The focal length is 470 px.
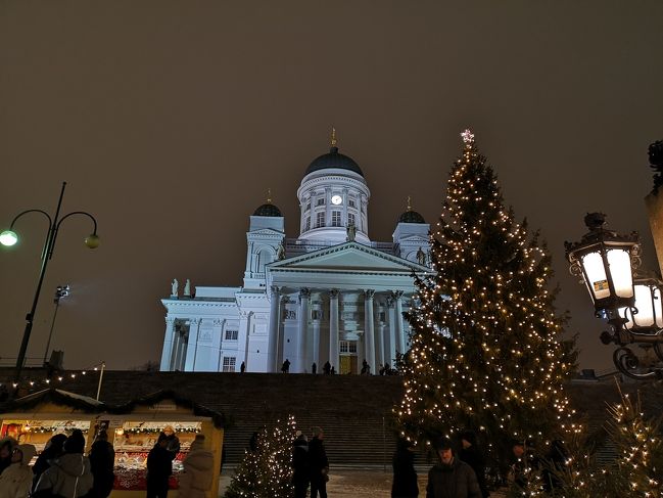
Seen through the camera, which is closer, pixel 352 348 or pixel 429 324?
pixel 429 324

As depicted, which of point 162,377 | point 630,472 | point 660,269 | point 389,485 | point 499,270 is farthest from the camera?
point 162,377

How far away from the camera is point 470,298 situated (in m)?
10.8

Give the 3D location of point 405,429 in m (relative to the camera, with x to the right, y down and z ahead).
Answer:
(1.68, 4.12, 10.62)

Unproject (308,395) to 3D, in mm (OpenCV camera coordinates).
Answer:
(-1255, 7805, 24876)

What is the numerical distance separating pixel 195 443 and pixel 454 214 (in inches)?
326

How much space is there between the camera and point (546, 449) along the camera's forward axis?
8730mm

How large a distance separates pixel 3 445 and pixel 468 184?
10.8 metres

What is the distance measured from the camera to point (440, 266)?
38.3 ft

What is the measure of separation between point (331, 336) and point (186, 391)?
48.2 feet

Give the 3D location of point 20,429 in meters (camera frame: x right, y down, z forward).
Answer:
(-6.82, 3.97, 10.23)

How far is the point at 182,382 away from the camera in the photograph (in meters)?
26.1

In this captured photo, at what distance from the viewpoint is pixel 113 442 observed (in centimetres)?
1019

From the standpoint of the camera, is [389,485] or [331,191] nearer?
[389,485]

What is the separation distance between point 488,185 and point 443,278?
2.82 m

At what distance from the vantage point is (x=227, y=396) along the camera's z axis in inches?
957

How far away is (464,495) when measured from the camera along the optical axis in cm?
464

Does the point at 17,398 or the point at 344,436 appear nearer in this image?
the point at 17,398

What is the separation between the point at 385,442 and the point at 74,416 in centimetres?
1211

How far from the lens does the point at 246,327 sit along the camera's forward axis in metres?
47.8

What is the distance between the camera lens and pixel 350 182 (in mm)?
55967

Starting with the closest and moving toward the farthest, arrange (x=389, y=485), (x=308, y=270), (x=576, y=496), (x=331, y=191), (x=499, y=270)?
(x=576, y=496) < (x=499, y=270) < (x=389, y=485) < (x=308, y=270) < (x=331, y=191)

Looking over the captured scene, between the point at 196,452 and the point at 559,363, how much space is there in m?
7.60
